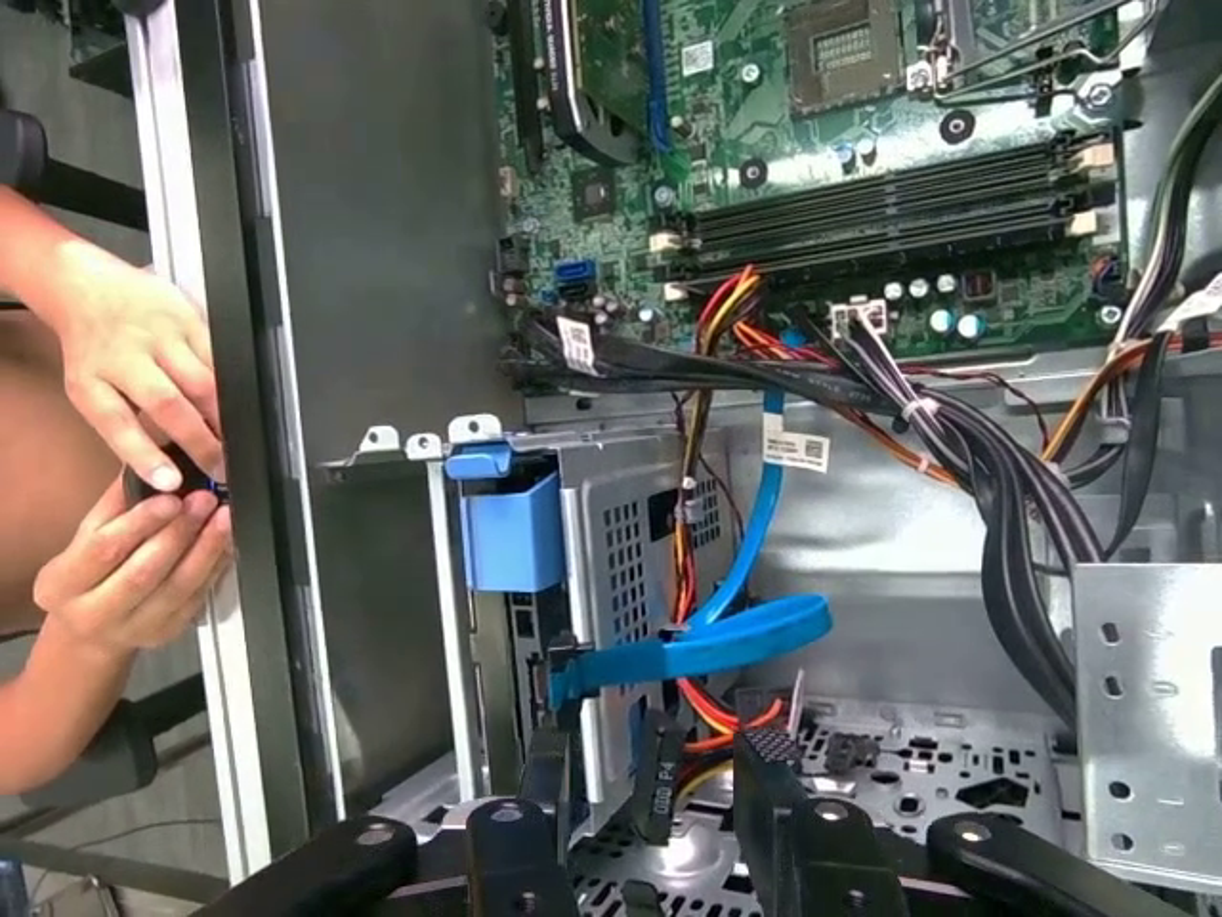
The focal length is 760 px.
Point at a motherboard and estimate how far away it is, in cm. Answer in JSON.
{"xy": [791, 138], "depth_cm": 29.6}
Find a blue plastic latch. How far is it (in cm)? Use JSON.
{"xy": [510, 530], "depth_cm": 20.2}
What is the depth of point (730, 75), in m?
0.304
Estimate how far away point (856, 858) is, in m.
0.100
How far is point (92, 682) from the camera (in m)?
0.557
